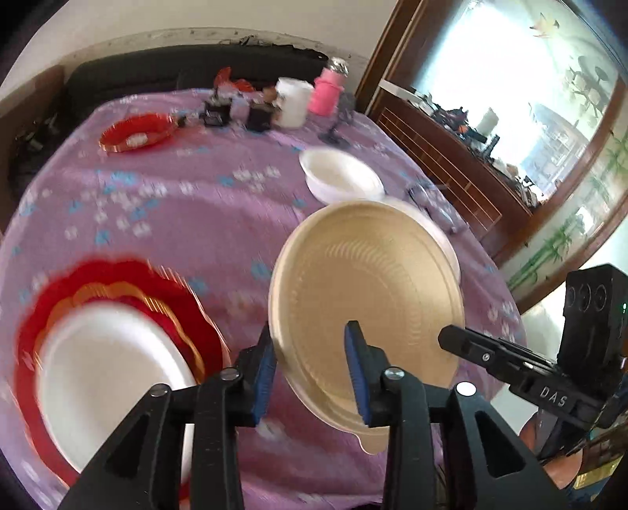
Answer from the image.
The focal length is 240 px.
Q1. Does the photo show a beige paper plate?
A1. Yes

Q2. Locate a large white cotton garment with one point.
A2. I can't answer that: there isn't a large white cotton garment in the photo.

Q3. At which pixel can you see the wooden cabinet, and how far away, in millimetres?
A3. [451, 157], 927 mm

